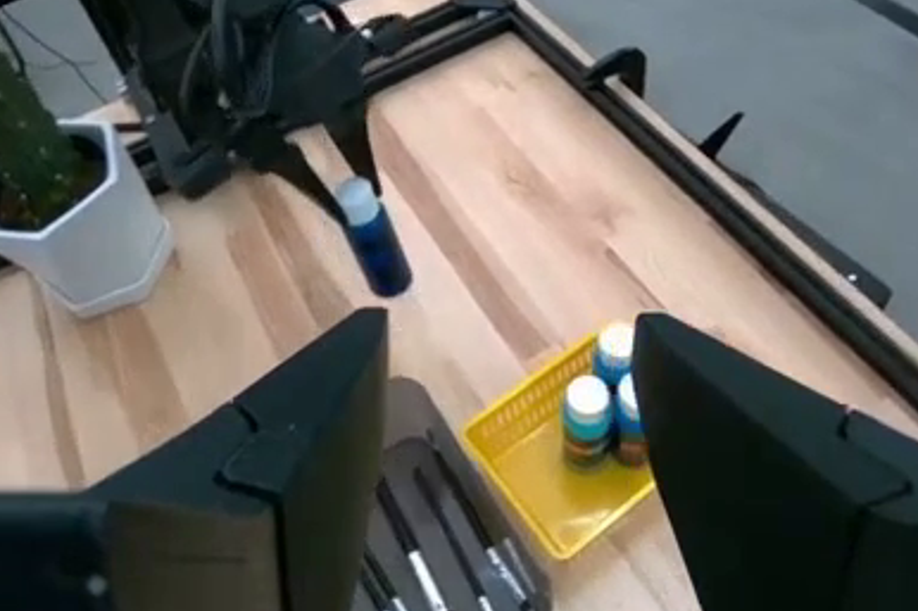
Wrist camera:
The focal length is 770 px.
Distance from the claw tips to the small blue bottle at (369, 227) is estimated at 42 centimeters.
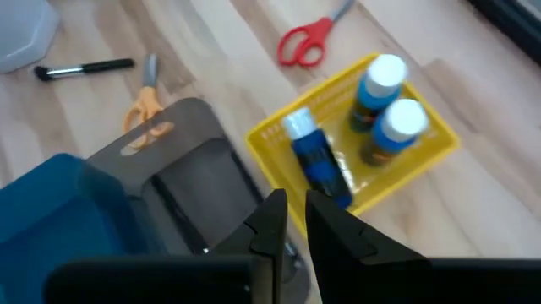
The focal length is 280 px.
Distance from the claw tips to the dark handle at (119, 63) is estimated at 35 centimeters.
